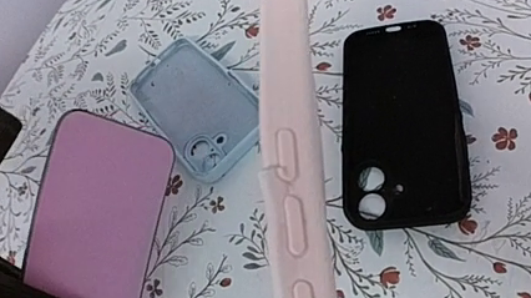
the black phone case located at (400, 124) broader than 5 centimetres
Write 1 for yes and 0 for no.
1
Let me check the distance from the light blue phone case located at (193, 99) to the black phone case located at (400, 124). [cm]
They're about 17 centimetres apart.
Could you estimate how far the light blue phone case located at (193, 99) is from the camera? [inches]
I'd estimate 13 inches.
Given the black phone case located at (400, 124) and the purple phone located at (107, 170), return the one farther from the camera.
It's the black phone case.
